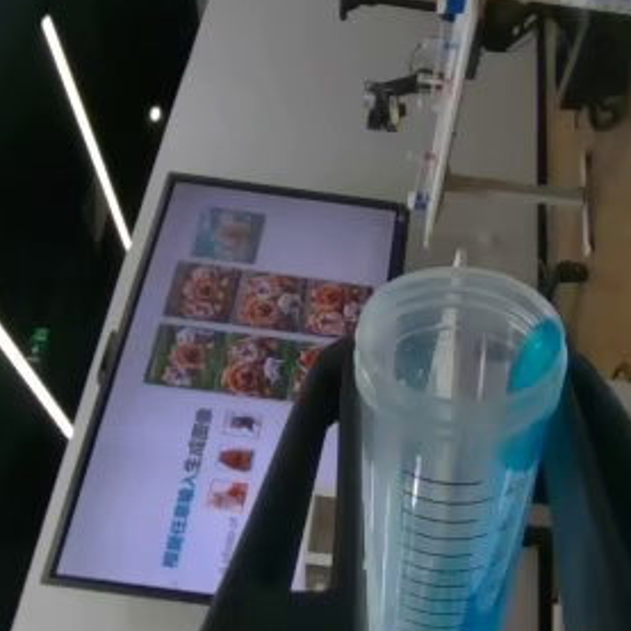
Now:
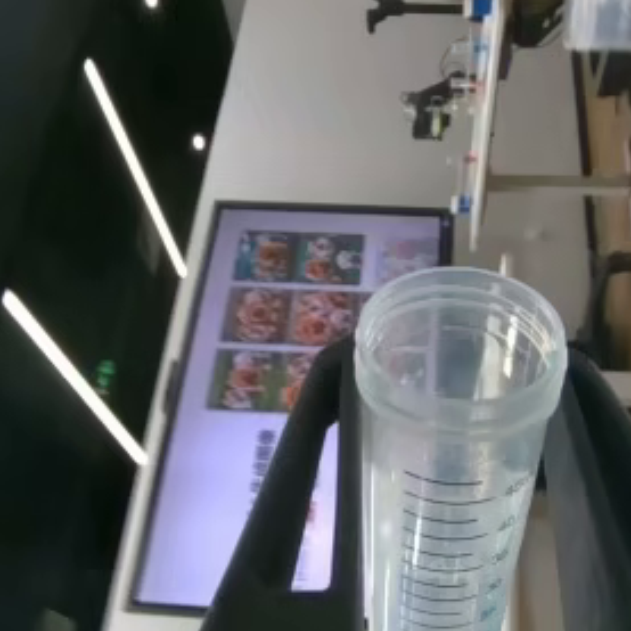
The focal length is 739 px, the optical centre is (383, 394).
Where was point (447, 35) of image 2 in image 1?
[418, 32]
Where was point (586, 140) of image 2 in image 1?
[544, 149]
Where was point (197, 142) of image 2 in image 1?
[153, 114]
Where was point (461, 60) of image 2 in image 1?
[430, 57]
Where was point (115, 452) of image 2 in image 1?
[43, 422]
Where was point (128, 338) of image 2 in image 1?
[66, 306]
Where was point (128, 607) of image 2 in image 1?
[46, 579]
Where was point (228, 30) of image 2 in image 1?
[195, 4]
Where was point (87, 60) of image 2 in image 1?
[46, 16]
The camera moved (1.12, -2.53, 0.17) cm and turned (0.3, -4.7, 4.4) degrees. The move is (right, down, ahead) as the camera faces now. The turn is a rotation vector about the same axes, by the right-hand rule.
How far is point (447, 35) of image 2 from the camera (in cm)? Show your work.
Same point in image 1: (418, 32)
Lens distortion: small
Without the rotation = (418, 32) rotated by (-0.3, 4.7, -4.4) degrees = (451, 31)
Parallax in x = 451 - 447 = 4 px, too small to triangulate
Estimated depth ≈ 430.9 cm
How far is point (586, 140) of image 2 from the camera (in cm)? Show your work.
Same point in image 1: (544, 149)
Lens distortion: small
Without the rotation = (544, 149) rotated by (-0.3, 4.7, -4.4) degrees = (589, 134)
Parallax in y = 134 - 140 = -6 px, too small to triangulate
Estimated depth ≈ 419.8 cm
